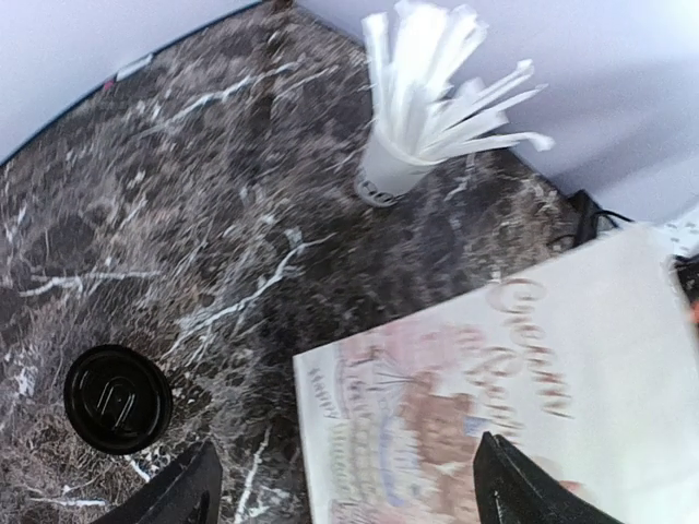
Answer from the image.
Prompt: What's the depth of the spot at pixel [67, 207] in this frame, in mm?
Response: Close to 347 millimeters.

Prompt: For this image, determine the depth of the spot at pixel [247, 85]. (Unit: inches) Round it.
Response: Estimated at 19 inches.

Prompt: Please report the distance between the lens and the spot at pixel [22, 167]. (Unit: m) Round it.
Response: That's 0.35 meters.

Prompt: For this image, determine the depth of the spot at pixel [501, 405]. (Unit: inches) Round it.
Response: Depth: 7 inches.

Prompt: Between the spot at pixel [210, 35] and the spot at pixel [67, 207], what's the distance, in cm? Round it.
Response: ~37 centimeters

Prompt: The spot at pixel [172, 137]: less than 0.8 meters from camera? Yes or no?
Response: yes

